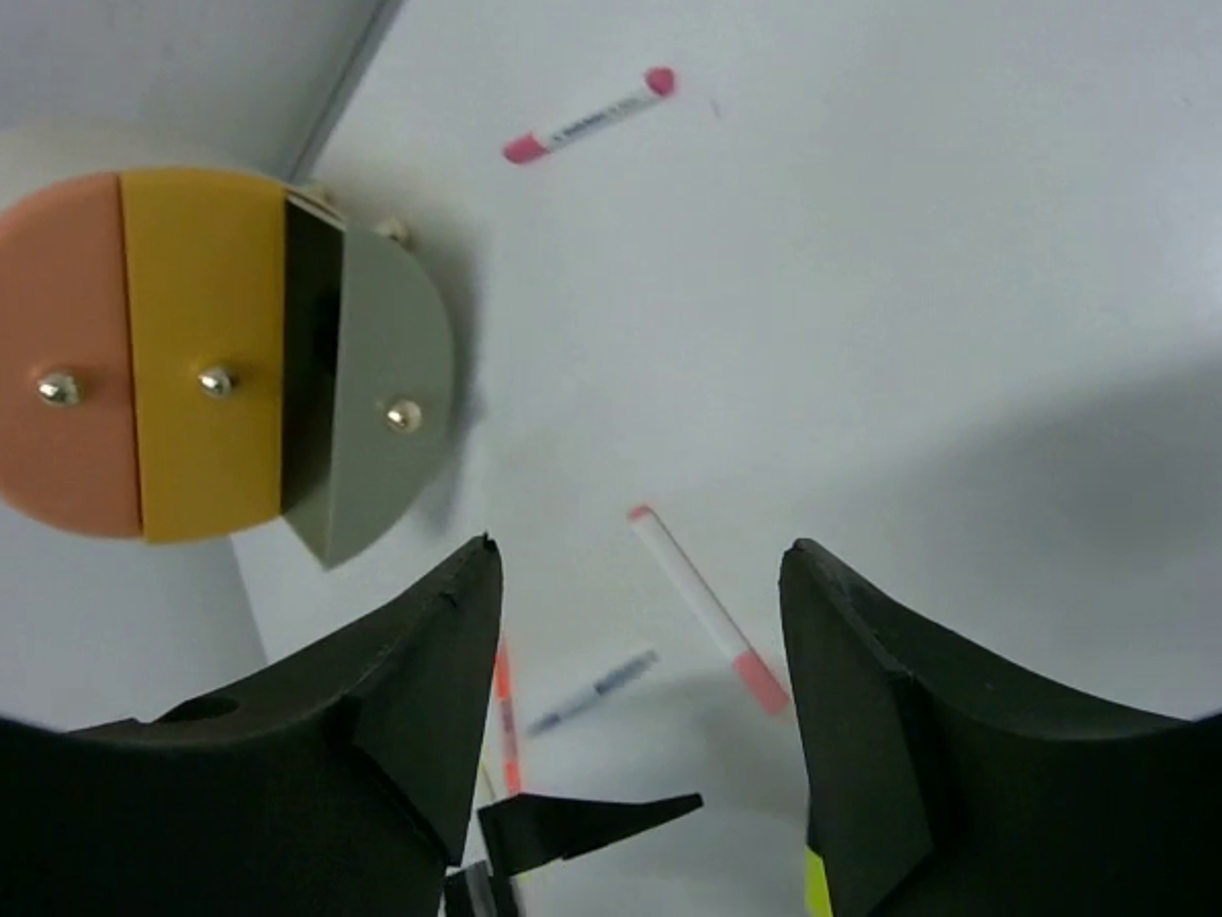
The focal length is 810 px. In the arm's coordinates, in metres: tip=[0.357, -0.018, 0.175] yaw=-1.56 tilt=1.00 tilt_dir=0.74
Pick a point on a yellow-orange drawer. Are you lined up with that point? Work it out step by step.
Yellow-orange drawer: at (201, 230)
Spot straight below the gripper: (1037, 428)
Error right in the picture ~ -0.385 m
Error up in the picture ~ 0.082 m
Picture right, in the arm's axes = (cos(yaw), sin(yaw)) = (cos(-1.56), sin(-1.56)) = (0.011, -1.000)
Picture up, in the arm's axes = (-sin(yaw), cos(yaw)) = (1.000, 0.011)
Move = error right * picture right + error up * picture up = -0.385 * (0.011, -1.000) + 0.082 * (1.000, 0.011) = (0.078, 0.386) m
New position = tip + move = (0.357, -0.018) + (0.078, 0.386) = (0.435, 0.368) m
Distance to move = sqrt(0.078**2 + 0.386**2) = 0.394 m
Lined up (within 0.02 m)? 0.394 >= 0.02, so no
